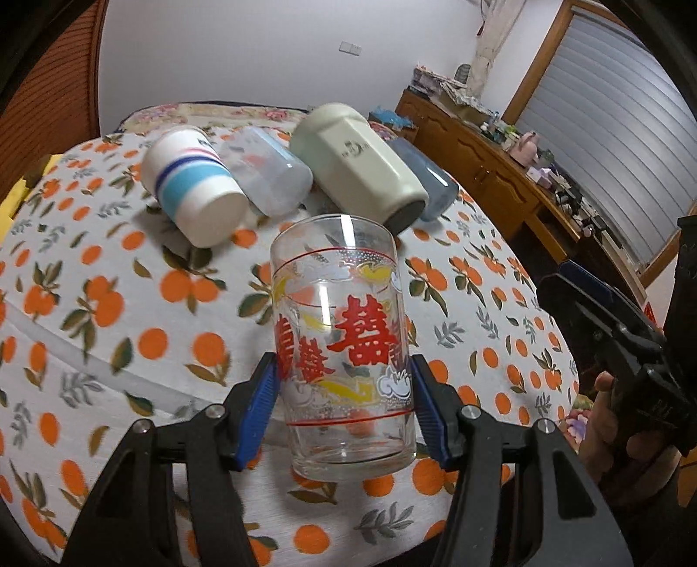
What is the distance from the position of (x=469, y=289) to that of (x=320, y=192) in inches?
7.34

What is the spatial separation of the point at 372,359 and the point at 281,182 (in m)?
0.163

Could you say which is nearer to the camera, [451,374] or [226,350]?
[226,350]

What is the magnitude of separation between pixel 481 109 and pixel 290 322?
201.8 centimetres

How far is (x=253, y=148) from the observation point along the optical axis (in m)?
0.193

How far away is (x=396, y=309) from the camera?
10.4cm

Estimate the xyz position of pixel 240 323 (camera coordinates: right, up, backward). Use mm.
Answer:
(-66, -21, -157)

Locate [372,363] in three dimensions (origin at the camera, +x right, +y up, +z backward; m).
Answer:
(0.009, -0.025, -0.088)

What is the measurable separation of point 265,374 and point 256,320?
74 millimetres

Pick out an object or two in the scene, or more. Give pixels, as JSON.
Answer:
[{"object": "clear glass cup", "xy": [343, 344]}]

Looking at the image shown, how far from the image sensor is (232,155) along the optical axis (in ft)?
0.641

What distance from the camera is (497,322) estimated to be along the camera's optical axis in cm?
24.6

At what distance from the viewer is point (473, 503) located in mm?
41

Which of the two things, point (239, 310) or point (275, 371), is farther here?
point (239, 310)

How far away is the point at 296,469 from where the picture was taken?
0.085m

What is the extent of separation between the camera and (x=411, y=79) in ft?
5.627

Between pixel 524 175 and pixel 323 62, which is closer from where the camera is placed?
pixel 524 175

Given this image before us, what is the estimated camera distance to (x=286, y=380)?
3.76 inches
